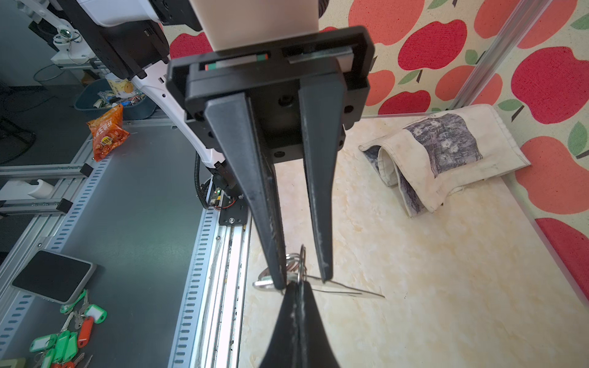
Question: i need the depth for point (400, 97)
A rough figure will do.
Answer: It's 73 cm away.

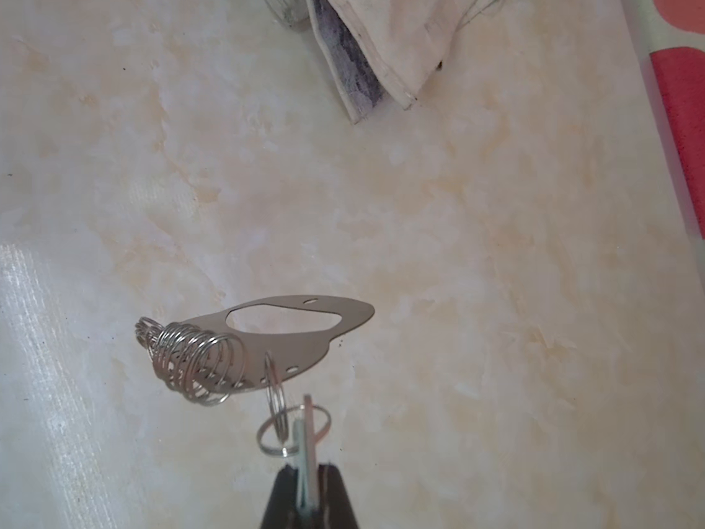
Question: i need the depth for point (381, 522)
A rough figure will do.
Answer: It's 36 cm away.

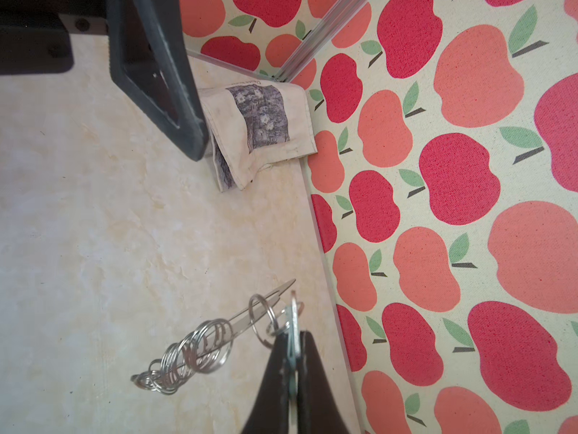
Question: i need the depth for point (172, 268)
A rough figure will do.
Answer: It's 49 cm away.

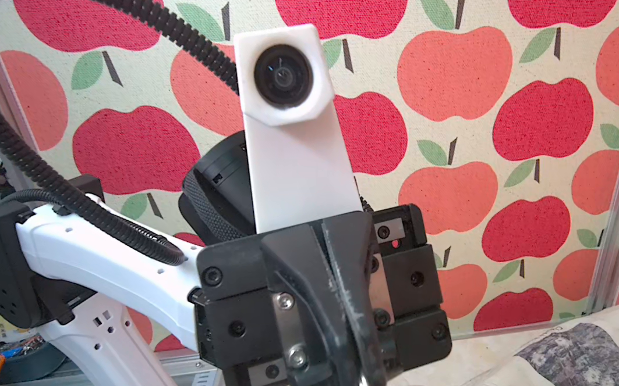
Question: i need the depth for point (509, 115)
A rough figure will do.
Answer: It's 63 cm away.

